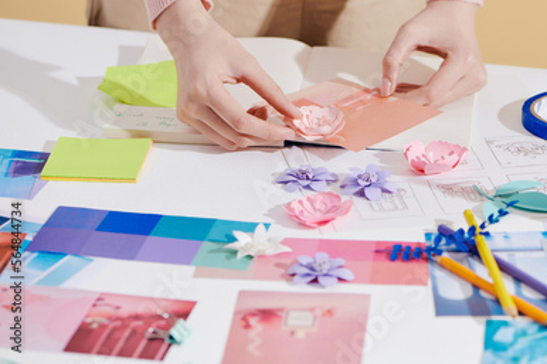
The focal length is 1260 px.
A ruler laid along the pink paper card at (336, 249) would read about 18.9 centimeters.
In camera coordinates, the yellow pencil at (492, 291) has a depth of 98.6 centimeters.
